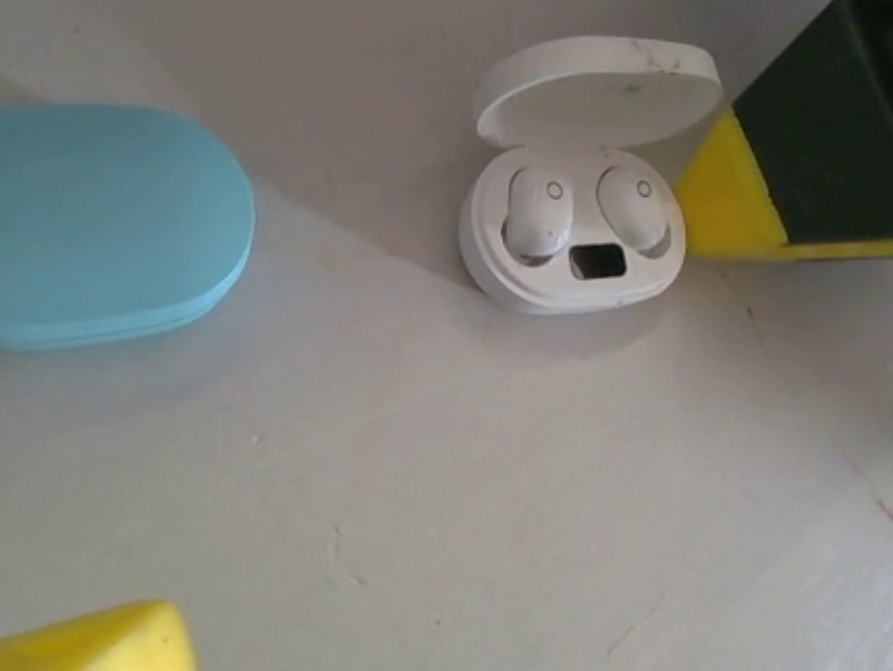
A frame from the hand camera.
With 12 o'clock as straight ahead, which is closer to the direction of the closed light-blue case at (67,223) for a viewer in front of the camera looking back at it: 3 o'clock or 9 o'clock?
3 o'clock.
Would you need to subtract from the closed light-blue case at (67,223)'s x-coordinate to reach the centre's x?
No.
